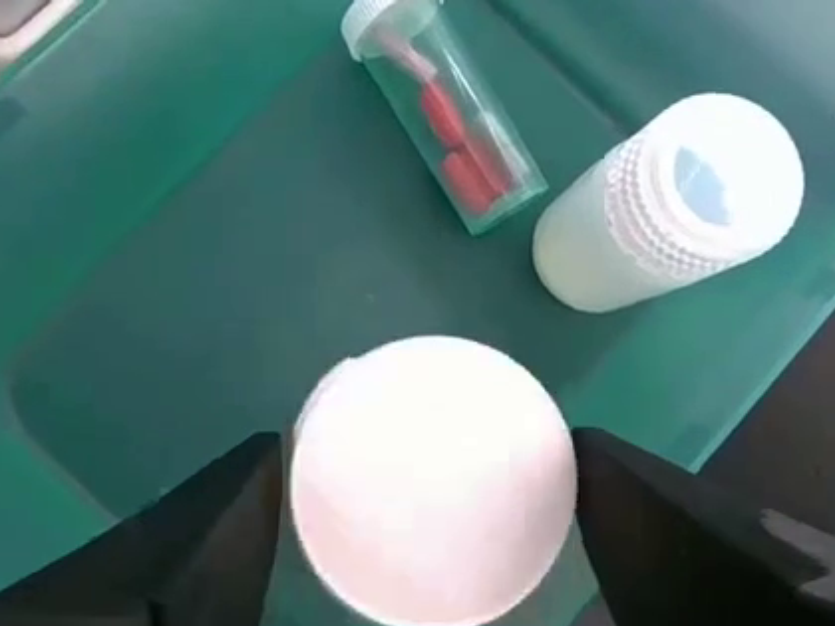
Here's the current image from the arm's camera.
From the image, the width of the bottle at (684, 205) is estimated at 3 cm.
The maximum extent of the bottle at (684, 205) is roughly 6 cm.
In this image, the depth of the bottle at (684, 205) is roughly 11 cm.
